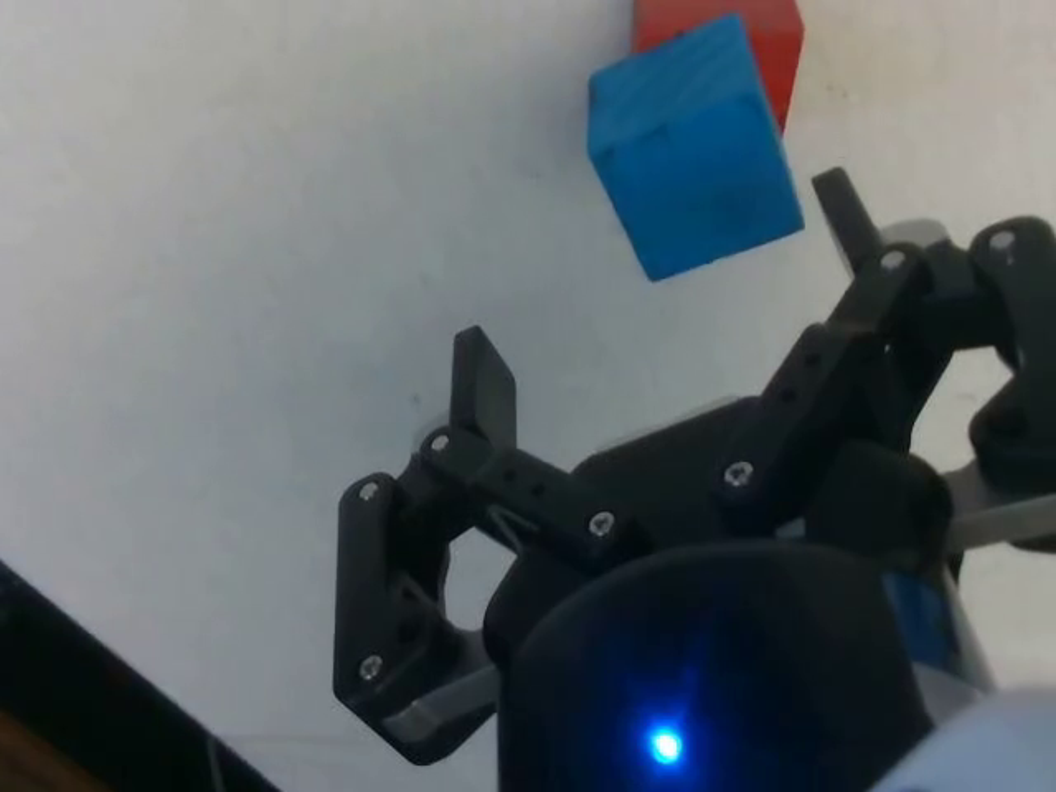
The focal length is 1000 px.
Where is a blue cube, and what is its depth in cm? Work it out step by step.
Pixel: (697, 144)
Edges: (652, 50), (724, 256)
Size in pixels = √((724 - 652)² + (256 - 50)²) = 218 px
True size ≈ 6.4 cm
Depth = focal length · true size / size in pixels = 1000 · 6.4 / 218 = 29.4 cm
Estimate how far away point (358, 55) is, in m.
0.37
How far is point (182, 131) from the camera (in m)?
0.39
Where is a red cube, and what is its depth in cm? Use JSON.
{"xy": [773, 48], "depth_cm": 30.7}
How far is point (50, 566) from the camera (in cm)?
59.5
